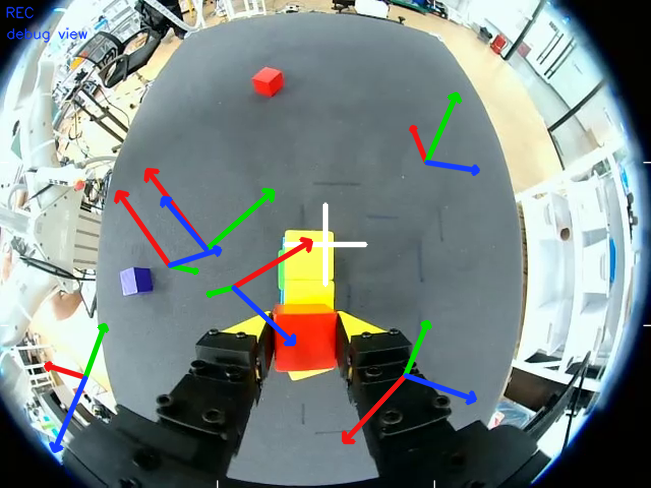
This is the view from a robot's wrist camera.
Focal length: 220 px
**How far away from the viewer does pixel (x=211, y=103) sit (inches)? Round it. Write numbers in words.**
ten inches

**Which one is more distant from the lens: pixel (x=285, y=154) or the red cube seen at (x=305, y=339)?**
pixel (x=285, y=154)

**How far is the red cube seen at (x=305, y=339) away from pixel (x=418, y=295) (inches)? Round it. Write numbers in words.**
six inches

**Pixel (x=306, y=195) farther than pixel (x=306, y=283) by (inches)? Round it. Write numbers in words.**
four inches

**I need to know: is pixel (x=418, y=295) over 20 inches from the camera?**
no

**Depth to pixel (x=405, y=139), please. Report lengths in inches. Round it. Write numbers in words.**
nine inches

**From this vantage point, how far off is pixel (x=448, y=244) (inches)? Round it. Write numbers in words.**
nine inches

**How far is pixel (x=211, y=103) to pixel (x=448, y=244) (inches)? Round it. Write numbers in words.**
fifteen inches

